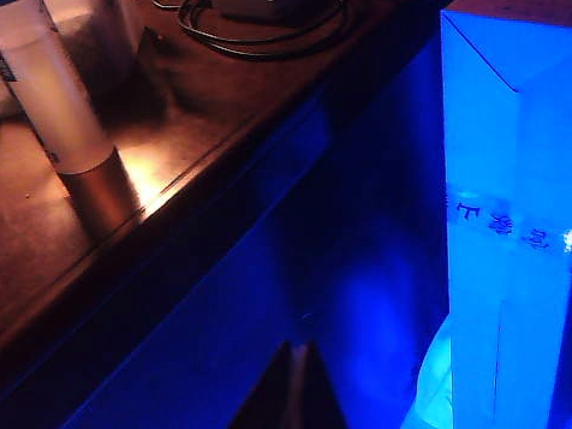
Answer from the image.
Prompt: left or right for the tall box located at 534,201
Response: right

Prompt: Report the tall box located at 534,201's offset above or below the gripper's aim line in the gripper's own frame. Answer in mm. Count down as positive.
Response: 186

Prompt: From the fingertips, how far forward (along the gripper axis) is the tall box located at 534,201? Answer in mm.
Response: 283

